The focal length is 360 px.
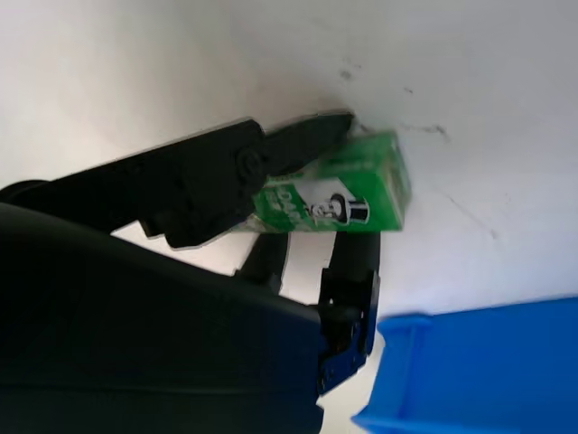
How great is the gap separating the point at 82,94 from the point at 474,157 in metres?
0.22

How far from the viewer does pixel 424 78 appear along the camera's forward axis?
0.14m

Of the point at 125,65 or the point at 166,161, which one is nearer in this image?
the point at 166,161

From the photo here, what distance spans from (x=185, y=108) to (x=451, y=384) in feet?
0.69

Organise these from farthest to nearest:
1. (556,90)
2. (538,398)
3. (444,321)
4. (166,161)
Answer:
(444,321)
(538,398)
(556,90)
(166,161)

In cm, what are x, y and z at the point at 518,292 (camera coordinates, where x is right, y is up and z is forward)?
(12.7, -4.3, 20.1)

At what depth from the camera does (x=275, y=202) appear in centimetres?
15.9

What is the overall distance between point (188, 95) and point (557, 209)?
0.610 feet

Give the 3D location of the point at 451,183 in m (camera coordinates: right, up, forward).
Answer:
(0.073, 0.017, 0.168)

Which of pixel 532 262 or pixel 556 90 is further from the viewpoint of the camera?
pixel 532 262

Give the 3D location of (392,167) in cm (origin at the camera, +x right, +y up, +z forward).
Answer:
(4.0, 2.1, 14.7)

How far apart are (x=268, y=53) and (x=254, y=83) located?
1.7cm

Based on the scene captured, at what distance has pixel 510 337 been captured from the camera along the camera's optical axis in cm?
19.3

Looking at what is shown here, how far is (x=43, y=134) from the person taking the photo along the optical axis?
0.25 m

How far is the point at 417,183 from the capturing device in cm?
17.4

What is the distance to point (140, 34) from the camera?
0.17 meters

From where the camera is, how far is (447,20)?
0.409 feet

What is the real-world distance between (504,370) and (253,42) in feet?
0.67

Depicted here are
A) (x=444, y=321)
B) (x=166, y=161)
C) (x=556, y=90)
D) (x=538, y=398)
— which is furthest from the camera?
(x=444, y=321)

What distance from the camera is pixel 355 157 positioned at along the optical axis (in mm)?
144

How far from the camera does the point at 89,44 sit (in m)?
0.18

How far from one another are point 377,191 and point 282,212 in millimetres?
43
